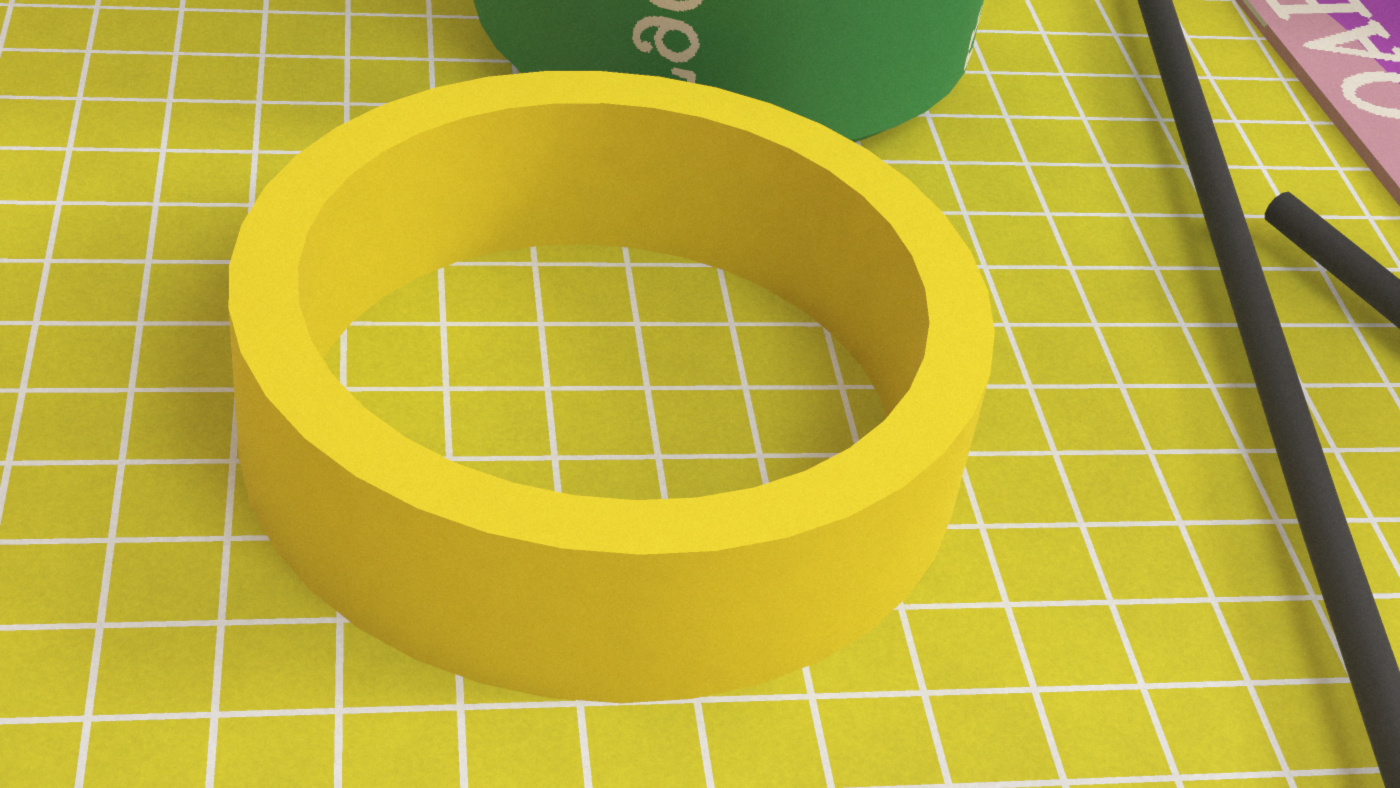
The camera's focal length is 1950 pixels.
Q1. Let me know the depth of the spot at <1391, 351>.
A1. about 11.1 inches

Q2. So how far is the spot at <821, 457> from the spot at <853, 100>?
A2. about 2.6 inches

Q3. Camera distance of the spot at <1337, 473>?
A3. about 10.2 inches

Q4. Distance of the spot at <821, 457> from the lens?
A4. about 9.9 inches

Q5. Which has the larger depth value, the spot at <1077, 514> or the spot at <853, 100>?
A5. the spot at <853, 100>

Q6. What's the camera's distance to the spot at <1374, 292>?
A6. about 11.1 inches

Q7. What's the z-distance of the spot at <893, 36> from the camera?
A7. about 11.3 inches

